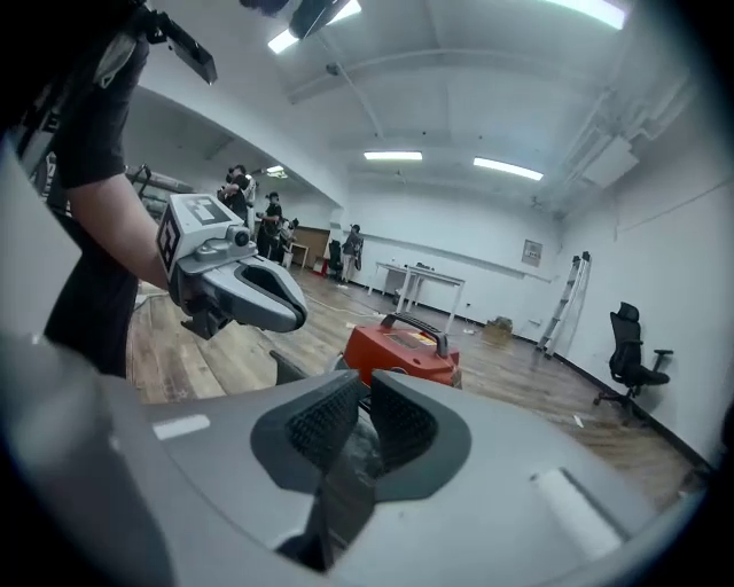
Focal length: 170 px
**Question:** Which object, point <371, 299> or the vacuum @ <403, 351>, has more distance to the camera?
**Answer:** point <371, 299>

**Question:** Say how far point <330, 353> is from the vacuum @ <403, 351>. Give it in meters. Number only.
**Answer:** 0.84

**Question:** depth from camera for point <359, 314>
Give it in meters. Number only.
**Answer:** 2.08

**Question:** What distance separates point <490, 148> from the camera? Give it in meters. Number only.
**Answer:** 2.39

